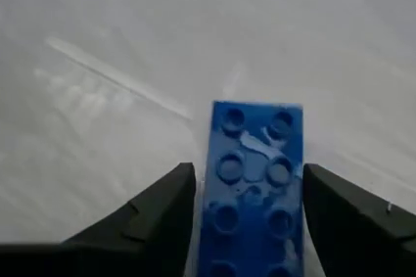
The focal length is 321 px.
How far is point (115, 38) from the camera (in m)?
0.15
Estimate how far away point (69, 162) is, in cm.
13.2
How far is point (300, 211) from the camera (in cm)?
10.2
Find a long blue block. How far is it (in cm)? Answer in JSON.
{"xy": [251, 196], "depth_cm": 10.3}
